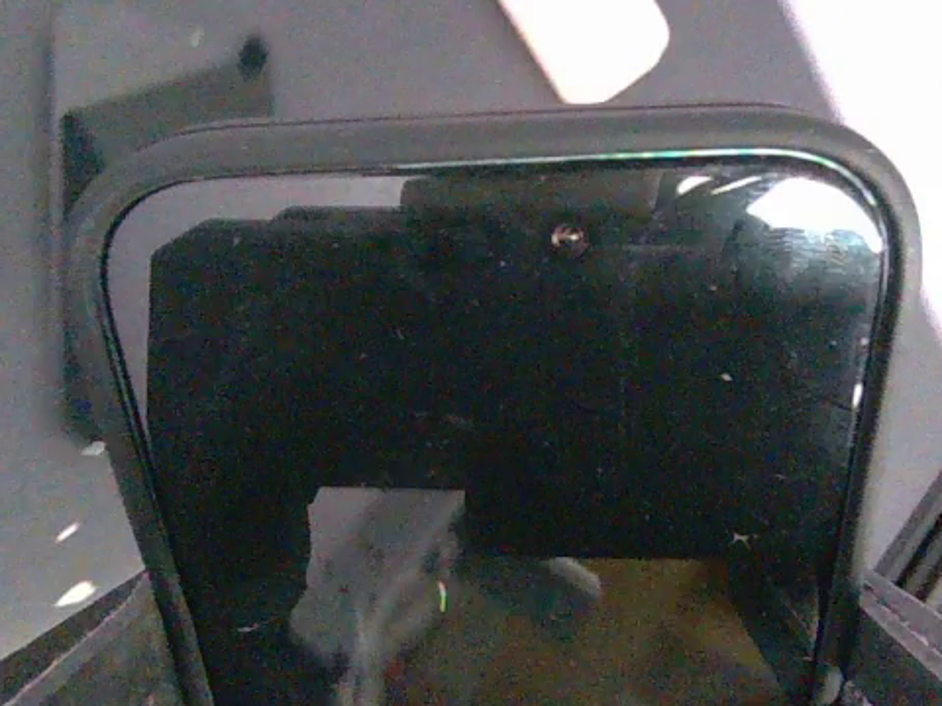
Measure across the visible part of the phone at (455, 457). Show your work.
Real size ≈ 7.3 cm
Edges: (115, 460), (867, 455)
Size in the image = sqrt((867 - 115)^2 + (460 - 455)^2) = 752 px
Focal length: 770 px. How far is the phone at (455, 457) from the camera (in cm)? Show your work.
Depth = focal length * real size / size in the image = 770 * 7.3 / 752 = 7.5 cm
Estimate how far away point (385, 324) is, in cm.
7.0
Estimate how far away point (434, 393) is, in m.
0.073
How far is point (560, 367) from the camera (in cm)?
7.1
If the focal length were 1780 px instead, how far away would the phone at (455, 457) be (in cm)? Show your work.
Depth = focal length * real size / size in the image = 1780 * 7.3 / 752 = 17.3 cm
